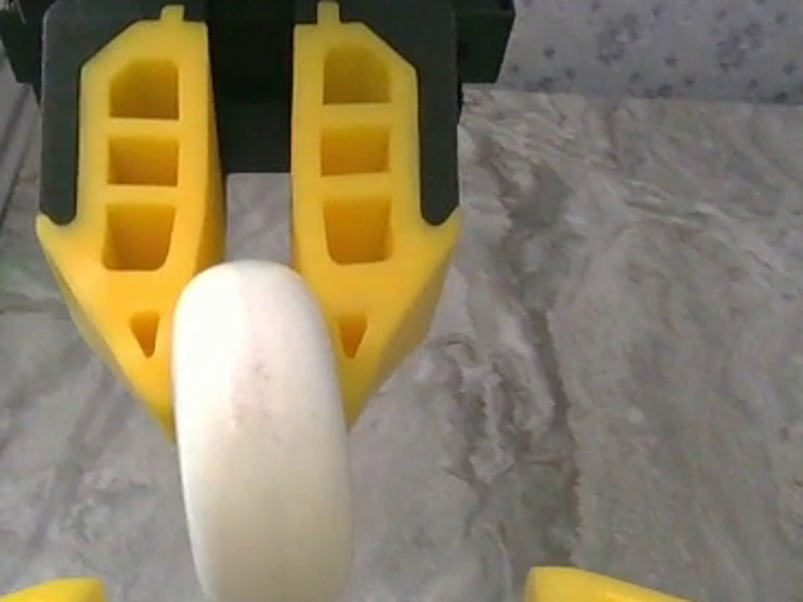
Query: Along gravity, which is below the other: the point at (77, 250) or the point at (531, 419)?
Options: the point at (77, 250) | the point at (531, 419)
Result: the point at (531, 419)
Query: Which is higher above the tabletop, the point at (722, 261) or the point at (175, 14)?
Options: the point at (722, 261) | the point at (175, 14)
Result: the point at (175, 14)
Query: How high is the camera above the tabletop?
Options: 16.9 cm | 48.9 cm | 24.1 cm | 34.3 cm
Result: 34.3 cm
